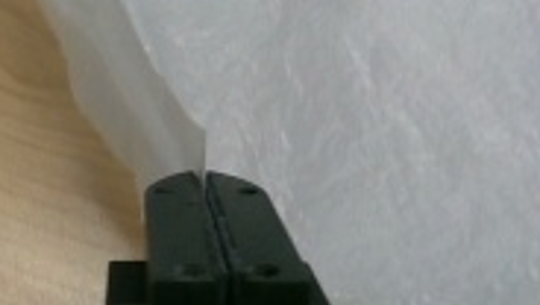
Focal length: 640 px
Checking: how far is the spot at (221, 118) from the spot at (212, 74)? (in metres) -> ~0.014 metres
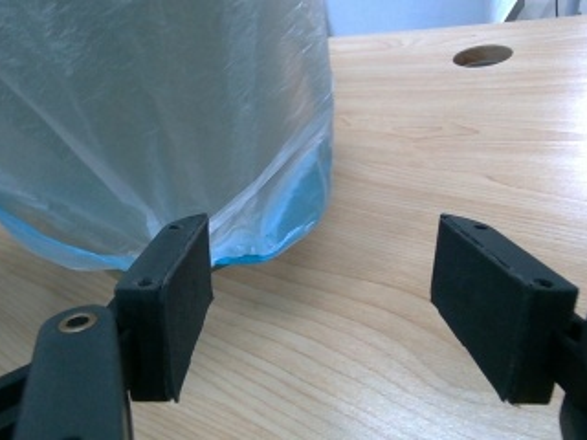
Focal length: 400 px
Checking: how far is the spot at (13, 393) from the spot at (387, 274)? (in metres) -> ~0.168 metres
